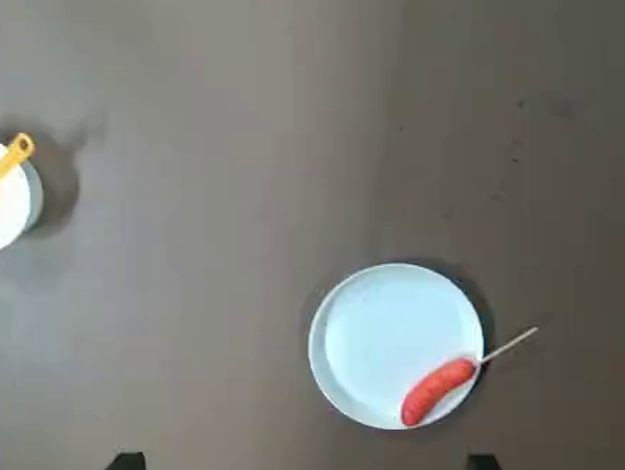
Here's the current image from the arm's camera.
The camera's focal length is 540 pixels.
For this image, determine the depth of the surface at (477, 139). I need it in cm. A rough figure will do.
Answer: 54 centimetres
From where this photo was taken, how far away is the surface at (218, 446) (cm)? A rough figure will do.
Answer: 61 centimetres
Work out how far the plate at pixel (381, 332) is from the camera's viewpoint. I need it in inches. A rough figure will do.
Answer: 22 inches
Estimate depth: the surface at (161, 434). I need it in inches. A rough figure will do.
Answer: 24 inches
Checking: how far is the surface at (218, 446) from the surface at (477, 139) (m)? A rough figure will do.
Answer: 0.44 metres
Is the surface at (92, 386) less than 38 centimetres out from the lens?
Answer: no
